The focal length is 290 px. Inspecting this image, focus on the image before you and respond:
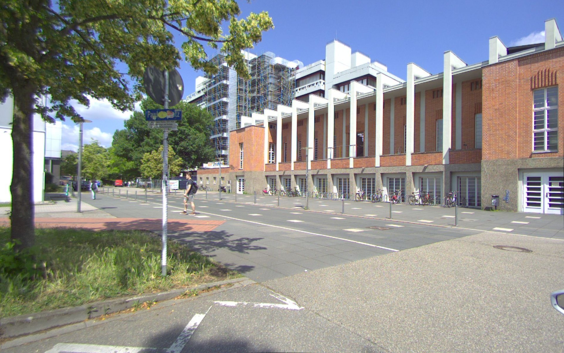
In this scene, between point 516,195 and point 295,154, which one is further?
point 295,154

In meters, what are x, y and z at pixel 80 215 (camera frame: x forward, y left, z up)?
(11.03, 7.77, -1.36)

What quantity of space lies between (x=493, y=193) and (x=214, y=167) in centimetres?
4353

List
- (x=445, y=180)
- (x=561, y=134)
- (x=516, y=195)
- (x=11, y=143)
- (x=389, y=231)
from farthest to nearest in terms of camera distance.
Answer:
(x=445, y=180) → (x=516, y=195) → (x=561, y=134) → (x=389, y=231) → (x=11, y=143)

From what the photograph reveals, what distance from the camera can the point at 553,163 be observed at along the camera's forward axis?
16176 millimetres

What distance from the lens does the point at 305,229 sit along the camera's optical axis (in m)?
9.17

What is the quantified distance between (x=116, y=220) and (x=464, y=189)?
23.0m

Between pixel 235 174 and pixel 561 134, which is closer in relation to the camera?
pixel 561 134

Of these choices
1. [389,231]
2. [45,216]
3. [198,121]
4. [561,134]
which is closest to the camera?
[389,231]

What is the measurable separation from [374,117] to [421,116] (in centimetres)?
414

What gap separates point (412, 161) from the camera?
956 inches

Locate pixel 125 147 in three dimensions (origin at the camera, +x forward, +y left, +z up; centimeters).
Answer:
(6497, 3560, 668)

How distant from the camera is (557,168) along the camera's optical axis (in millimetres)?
16227

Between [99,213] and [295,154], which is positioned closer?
[99,213]

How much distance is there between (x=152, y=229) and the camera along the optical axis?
8.05 m

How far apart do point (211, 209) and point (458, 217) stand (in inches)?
483

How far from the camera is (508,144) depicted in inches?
696

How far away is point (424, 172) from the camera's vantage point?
2400 centimetres

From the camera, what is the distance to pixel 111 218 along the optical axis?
10343mm

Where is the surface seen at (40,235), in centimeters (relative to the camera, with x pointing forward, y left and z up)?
(680, 573, -129)

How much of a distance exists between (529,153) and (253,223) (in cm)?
1716

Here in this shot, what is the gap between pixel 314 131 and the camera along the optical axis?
36.3 metres

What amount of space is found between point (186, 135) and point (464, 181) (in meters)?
54.3
